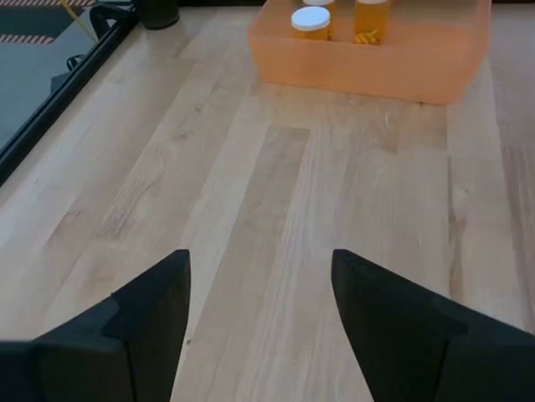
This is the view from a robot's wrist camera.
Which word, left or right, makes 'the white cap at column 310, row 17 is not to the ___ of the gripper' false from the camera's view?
right
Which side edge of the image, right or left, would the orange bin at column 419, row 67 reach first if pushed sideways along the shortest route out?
right
